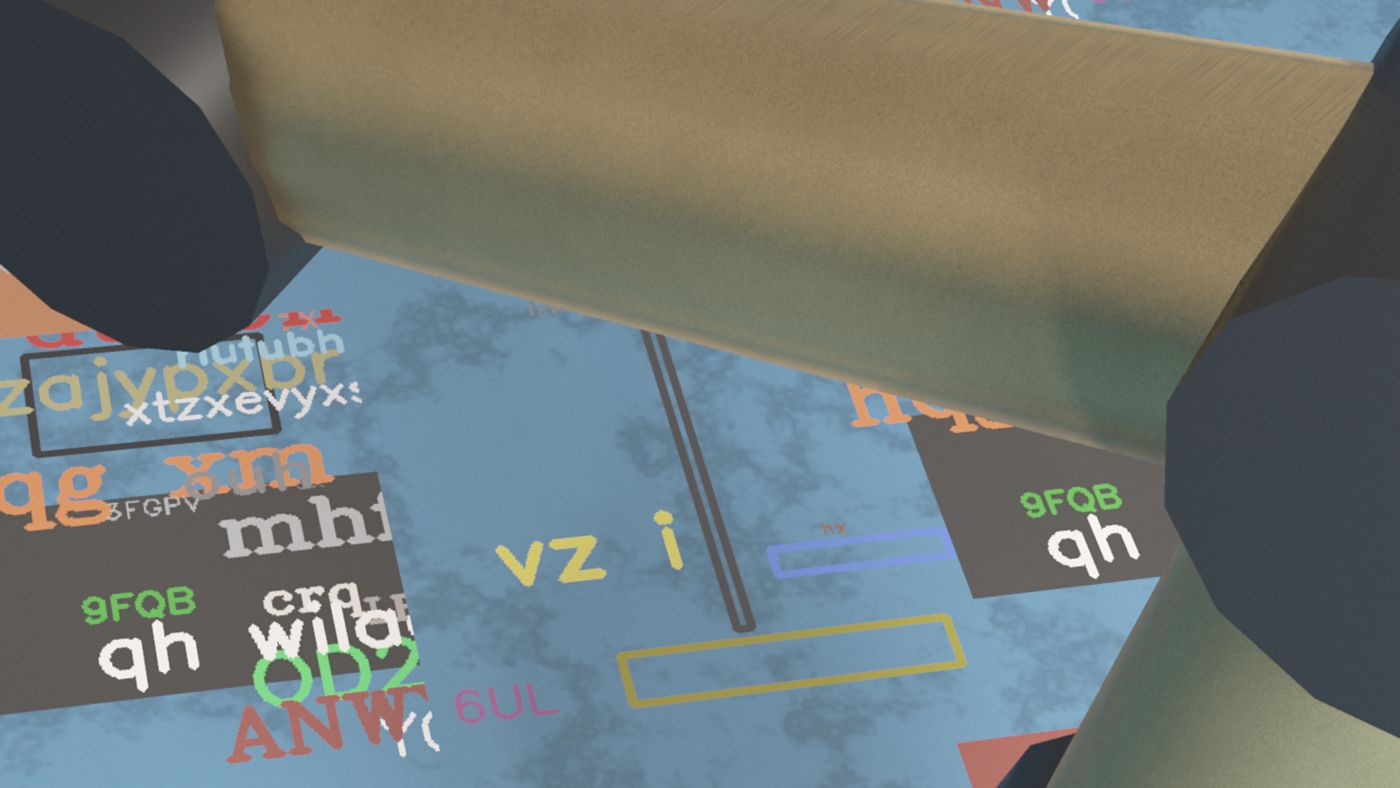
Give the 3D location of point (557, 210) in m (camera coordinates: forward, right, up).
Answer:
(0.624, -0.028, 0.036)

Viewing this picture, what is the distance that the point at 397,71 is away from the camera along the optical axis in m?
0.65

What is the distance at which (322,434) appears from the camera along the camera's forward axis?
3.265 feet

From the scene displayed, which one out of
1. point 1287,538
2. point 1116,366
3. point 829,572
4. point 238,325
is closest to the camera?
point 1287,538

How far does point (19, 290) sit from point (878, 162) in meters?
0.52

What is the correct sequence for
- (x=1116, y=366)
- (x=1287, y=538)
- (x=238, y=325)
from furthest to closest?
1. (x=238, y=325)
2. (x=1116, y=366)
3. (x=1287, y=538)

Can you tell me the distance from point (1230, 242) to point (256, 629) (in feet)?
1.60

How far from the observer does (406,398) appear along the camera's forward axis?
101.0 cm

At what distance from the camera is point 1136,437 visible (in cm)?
54.6

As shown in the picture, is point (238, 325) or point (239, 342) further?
point (239, 342)

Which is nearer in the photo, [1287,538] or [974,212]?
[1287,538]

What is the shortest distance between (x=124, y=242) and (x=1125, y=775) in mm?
272

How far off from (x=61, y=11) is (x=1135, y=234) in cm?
26.9

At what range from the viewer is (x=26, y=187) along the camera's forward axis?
2.391 ft

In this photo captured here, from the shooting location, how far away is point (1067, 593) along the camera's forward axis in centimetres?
98.4

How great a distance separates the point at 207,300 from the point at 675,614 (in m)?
0.28

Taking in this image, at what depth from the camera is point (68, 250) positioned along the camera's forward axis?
0.74 meters

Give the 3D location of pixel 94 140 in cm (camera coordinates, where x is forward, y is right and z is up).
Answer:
(70.6, -13.6, 5.7)

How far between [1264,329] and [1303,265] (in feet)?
0.04

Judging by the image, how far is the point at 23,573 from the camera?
944mm

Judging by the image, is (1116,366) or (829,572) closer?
(1116,366)

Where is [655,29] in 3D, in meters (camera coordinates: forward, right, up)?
(0.614, -0.009, 0.071)

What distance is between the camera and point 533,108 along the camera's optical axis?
0.62 meters
